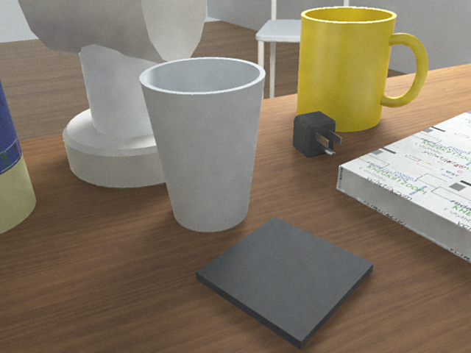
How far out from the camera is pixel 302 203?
1.037 feet

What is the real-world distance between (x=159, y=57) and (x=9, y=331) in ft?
0.622

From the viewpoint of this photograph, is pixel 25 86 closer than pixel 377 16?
No

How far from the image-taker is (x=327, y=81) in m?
0.405

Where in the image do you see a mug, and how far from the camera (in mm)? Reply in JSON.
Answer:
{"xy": [352, 65], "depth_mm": 391}

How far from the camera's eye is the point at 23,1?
0.299 m

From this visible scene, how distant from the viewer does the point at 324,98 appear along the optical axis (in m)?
0.414

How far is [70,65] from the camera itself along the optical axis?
3380mm

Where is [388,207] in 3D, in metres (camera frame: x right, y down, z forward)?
(0.106, 0.021, 0.298)

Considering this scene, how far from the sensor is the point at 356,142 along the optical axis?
0.403m

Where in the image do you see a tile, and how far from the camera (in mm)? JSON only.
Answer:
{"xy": [285, 279], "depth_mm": 240}

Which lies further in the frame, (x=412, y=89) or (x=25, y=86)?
(x=25, y=86)

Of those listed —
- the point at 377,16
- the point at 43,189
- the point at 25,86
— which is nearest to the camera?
the point at 43,189

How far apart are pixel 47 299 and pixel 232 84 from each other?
0.175 metres

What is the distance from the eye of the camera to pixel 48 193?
13.21 inches

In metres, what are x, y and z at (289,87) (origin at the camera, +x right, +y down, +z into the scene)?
(0.350, -0.578, 2.794)

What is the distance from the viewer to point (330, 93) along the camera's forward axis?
40.9 centimetres

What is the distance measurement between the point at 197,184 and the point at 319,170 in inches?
5.16

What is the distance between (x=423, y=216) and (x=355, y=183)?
0.056 m
